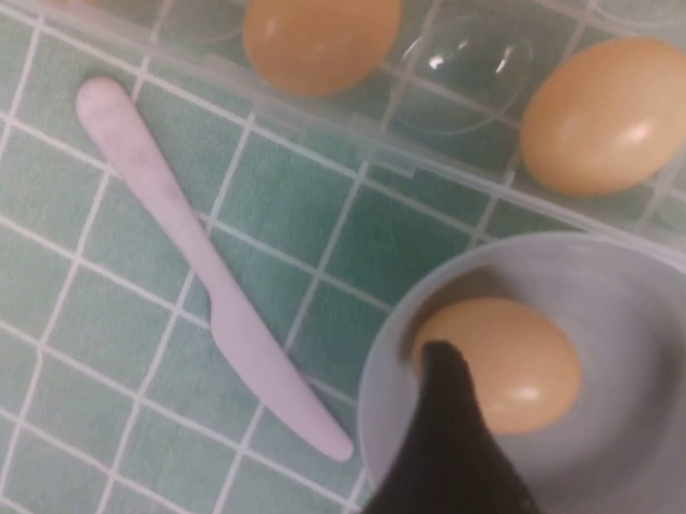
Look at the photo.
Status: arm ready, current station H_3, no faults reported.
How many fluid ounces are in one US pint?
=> 16 fluid ounces
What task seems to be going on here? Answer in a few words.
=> Moving eggs between a carton and a bowl
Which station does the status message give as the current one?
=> Station H_3
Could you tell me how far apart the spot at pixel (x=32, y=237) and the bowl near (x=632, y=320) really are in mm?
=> about 236 mm
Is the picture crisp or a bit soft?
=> The picture is a bit soft, and the dark gripper part at the bottom is blurry.
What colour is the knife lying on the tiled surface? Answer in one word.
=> Pink
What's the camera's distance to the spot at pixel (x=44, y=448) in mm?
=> about 286 mm
